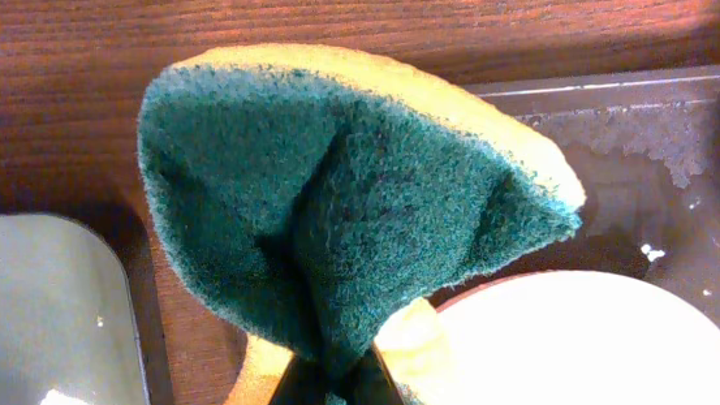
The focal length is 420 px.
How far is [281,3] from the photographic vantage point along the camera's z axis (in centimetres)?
15.9

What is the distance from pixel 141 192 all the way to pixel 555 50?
18.1 cm

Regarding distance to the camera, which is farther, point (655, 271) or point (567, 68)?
point (655, 271)

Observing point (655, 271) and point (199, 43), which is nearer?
point (199, 43)

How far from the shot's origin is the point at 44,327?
176 mm

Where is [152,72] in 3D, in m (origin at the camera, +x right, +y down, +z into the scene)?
(-0.080, -0.050, 0.158)

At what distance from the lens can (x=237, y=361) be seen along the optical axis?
0.196 meters

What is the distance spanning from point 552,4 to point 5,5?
0.208 m

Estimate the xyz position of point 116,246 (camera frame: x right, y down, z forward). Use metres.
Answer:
(-0.103, 0.019, 0.173)

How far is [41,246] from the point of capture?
0.167 metres

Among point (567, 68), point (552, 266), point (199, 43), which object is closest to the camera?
point (199, 43)

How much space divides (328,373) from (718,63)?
21.9cm

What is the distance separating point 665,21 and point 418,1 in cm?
10.6

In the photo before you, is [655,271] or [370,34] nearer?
[370,34]

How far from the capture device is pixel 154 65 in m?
0.158

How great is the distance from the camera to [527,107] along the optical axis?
0.179 meters

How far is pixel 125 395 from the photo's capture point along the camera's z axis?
19.0 centimetres

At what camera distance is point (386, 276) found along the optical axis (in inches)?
3.07

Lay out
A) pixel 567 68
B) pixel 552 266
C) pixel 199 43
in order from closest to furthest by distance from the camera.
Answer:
pixel 199 43, pixel 567 68, pixel 552 266

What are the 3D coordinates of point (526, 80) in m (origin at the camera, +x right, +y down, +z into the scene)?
(0.069, -0.051, 0.179)

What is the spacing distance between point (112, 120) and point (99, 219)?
42 millimetres

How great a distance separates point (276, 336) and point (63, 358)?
0.161 metres

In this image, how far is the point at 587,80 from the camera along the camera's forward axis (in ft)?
0.565
